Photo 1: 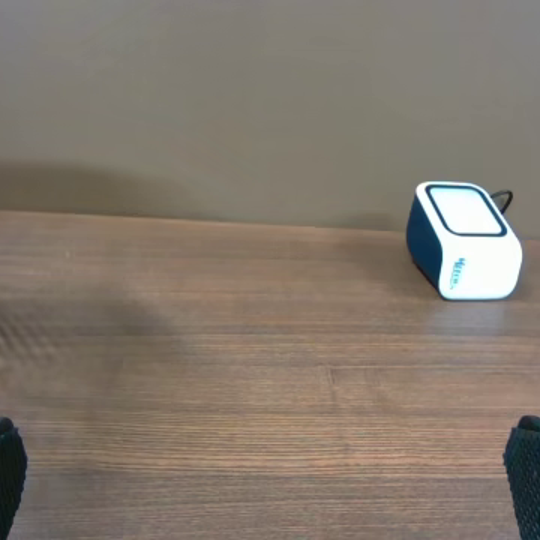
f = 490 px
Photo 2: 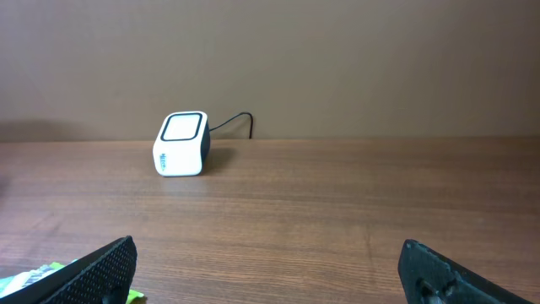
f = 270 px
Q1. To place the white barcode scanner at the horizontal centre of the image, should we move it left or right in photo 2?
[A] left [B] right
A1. [B]

